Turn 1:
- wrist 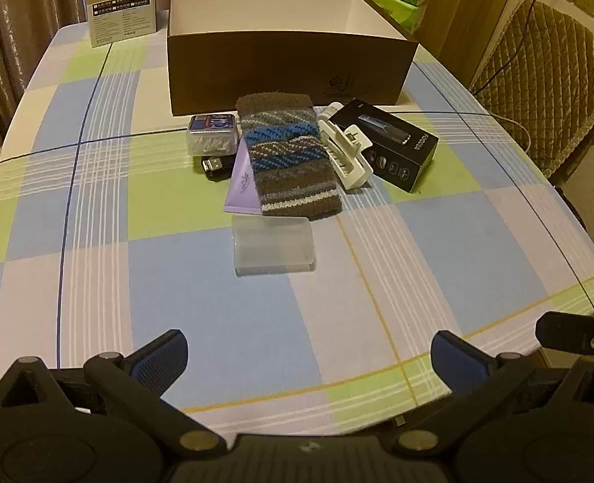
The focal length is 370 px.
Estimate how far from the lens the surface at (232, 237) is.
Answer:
About 341 mm
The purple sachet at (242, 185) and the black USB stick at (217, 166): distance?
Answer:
About 39 mm
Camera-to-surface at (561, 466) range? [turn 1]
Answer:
About 43 mm
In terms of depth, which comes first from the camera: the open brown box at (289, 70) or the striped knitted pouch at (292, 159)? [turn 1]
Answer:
The striped knitted pouch
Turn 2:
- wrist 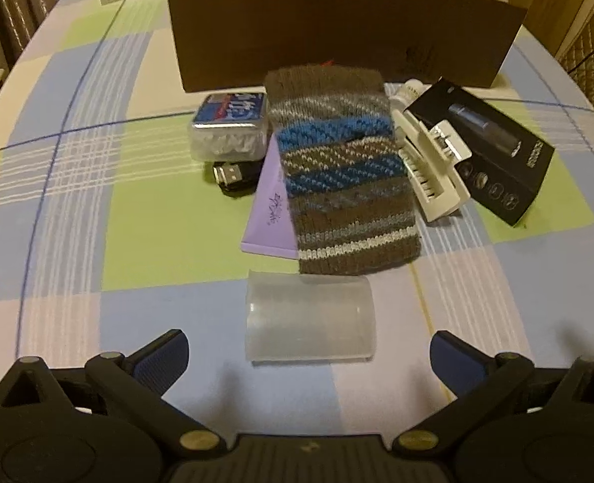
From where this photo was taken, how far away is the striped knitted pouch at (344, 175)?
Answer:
About 244 mm
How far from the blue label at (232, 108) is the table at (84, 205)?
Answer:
About 145 mm
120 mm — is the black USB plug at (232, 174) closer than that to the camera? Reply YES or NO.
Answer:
NO
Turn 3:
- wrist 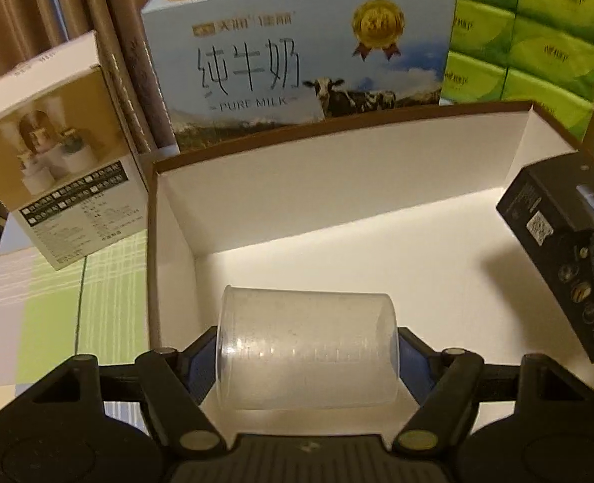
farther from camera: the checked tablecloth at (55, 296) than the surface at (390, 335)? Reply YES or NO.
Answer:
YES
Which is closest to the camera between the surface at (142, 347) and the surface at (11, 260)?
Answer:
The surface at (142, 347)
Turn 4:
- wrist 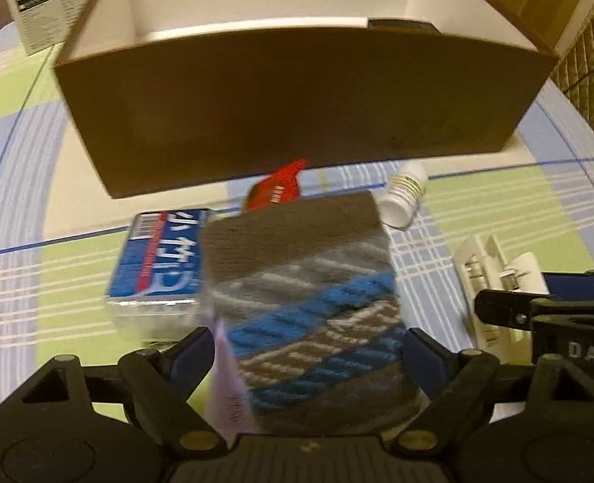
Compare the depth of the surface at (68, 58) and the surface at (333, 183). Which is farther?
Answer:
The surface at (333, 183)
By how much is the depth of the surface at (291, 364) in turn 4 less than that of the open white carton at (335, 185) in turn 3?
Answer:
155 mm
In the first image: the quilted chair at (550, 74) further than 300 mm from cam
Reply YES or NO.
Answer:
YES
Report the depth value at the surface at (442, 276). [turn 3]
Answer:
About 312 mm
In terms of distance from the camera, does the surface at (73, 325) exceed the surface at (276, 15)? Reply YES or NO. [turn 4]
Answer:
NO
